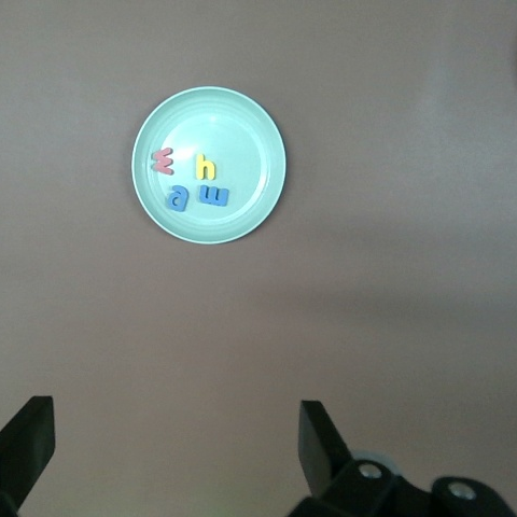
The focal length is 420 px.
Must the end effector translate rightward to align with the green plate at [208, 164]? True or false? True
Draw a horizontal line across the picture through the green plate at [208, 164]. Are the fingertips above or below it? The fingertips appear below the green plate at [208, 164] in the picture.
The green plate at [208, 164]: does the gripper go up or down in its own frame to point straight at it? It's up in the gripper's frame.
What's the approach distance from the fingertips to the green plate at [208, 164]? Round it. 40 cm in the pointing direction.
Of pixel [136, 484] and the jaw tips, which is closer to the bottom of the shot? Pixel [136, 484] is nearer the bottom of the shot than the jaw tips.
